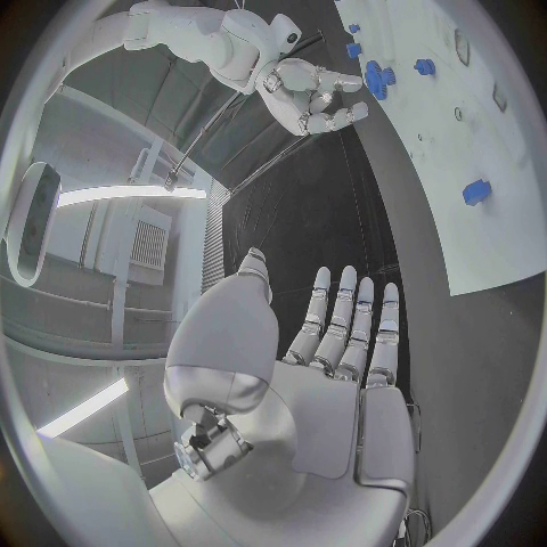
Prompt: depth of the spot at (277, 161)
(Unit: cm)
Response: 104.9

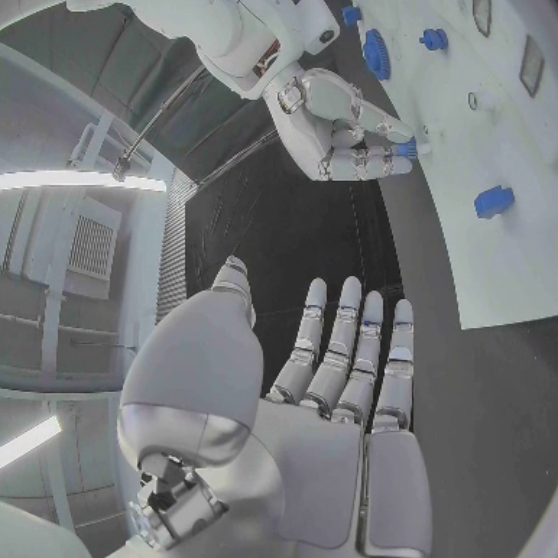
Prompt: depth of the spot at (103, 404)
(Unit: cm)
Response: 128.2

